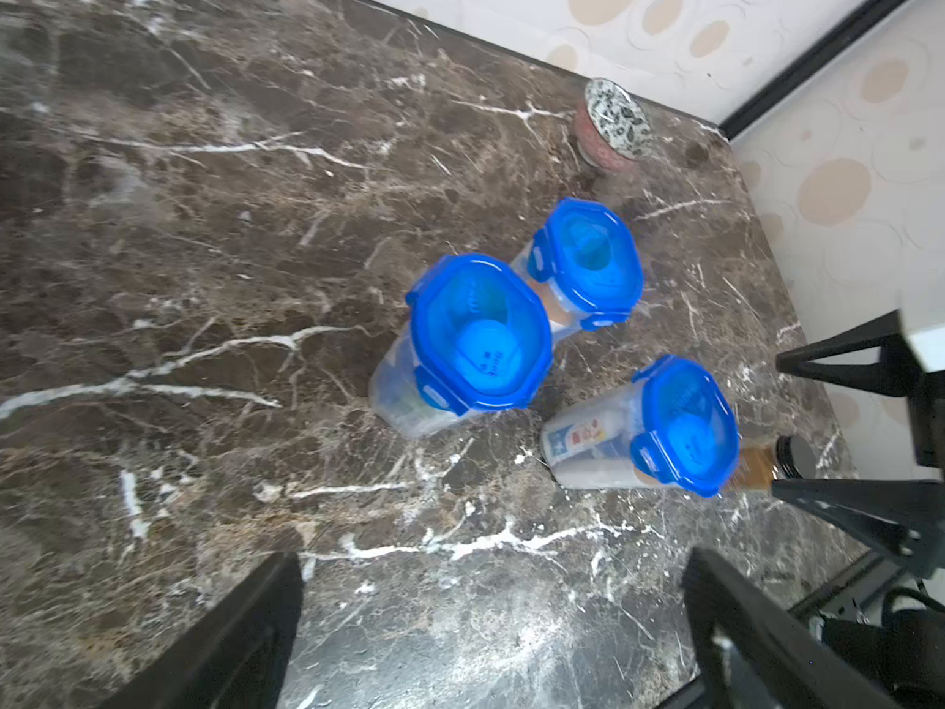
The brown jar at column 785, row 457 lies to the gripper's right.
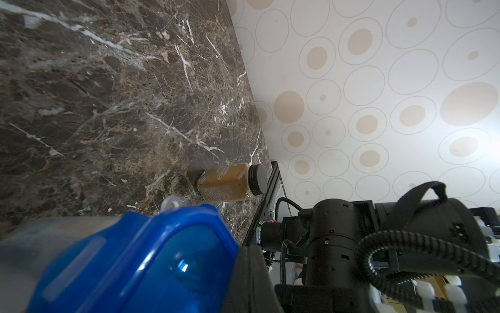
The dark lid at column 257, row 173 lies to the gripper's right.
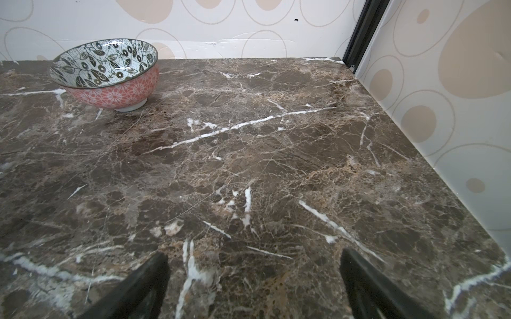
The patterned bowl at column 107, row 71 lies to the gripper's left.
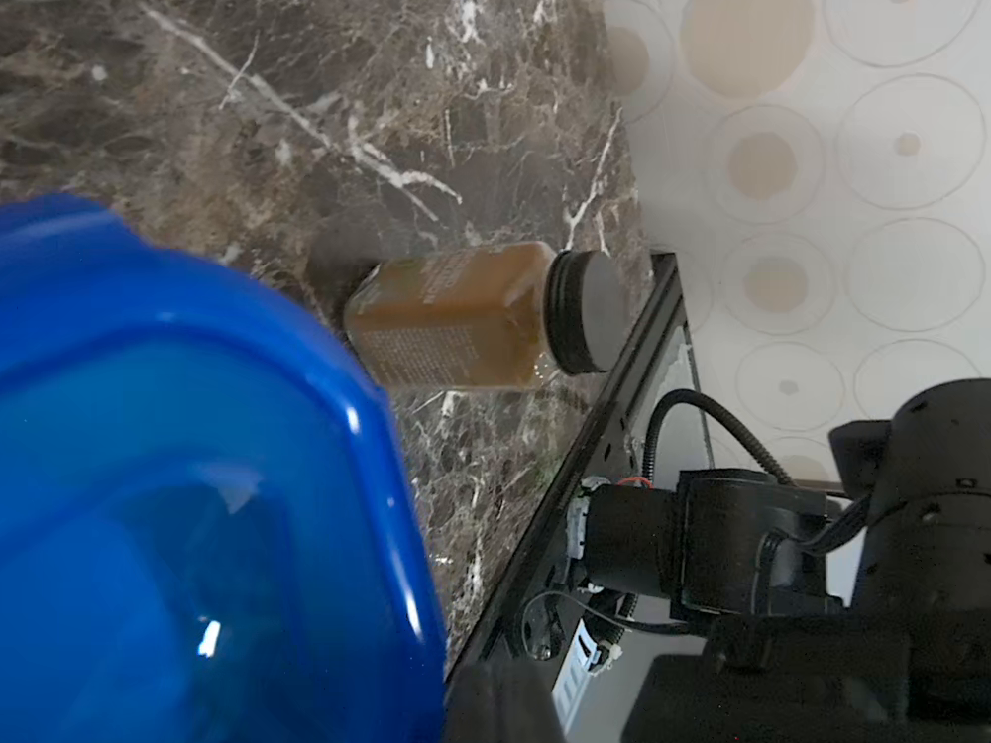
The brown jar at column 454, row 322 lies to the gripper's left.
